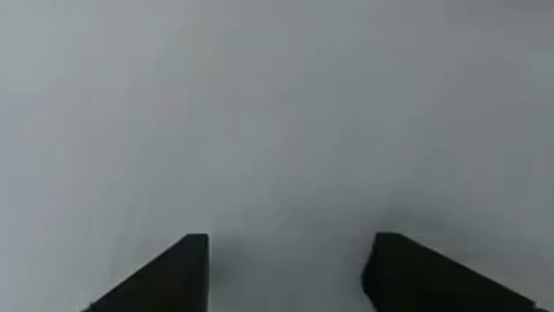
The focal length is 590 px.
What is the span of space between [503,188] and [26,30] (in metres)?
0.096

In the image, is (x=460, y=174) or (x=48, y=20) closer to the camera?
(x=460, y=174)

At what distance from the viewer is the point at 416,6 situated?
0.102 meters

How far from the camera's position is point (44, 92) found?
116 millimetres

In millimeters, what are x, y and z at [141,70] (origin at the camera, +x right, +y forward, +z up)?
(-27, 114, 17)

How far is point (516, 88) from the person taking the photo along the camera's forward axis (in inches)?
3.97

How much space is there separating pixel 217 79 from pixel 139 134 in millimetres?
18

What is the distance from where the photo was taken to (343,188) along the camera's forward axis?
10.1 cm

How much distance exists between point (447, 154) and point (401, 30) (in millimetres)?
22

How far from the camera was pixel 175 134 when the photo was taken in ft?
0.362

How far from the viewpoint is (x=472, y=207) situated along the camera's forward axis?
0.097 metres

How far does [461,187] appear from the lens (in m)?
0.098

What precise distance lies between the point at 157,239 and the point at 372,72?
0.160 feet

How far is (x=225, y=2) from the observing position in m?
0.111

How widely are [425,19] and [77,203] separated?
2.81 inches

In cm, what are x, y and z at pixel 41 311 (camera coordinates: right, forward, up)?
(-4.4, 10.6, -2.9)

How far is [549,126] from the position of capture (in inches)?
3.90

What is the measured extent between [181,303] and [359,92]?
4.8 centimetres

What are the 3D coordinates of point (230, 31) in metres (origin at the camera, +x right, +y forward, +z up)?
(-0.009, 0.110, 0.023)
